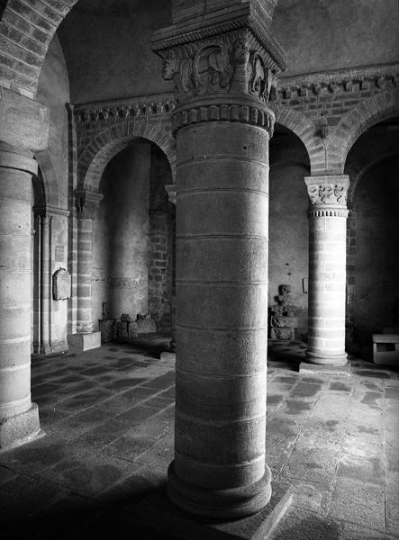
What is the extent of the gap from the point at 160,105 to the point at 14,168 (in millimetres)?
4864

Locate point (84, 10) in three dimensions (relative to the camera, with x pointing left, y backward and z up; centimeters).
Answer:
(213, -824, 481)

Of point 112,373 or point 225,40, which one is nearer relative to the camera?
point 225,40

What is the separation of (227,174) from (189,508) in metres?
1.95

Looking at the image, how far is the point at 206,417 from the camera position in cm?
261

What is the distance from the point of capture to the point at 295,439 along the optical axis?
4277mm

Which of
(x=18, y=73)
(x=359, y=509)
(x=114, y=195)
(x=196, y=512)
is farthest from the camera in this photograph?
(x=114, y=195)

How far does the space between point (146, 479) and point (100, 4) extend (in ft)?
26.7

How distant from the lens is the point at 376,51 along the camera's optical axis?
6.97m

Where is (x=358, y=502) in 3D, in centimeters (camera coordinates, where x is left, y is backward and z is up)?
(-111, -313, -163)

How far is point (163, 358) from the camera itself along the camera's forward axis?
26.2 feet

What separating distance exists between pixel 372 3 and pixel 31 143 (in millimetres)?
5901

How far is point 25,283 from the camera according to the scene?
4.11m

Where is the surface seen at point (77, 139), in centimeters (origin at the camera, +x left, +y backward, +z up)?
(243, -891, 262)

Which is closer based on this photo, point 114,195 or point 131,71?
point 131,71

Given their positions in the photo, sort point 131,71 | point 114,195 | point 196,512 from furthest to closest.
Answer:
point 114,195 > point 131,71 > point 196,512

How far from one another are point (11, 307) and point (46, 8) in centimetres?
257

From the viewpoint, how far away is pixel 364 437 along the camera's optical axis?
4383 mm

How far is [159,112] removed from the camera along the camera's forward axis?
324 inches

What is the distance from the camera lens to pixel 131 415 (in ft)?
16.0

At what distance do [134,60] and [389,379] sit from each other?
23.4 ft

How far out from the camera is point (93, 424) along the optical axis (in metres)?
4.57
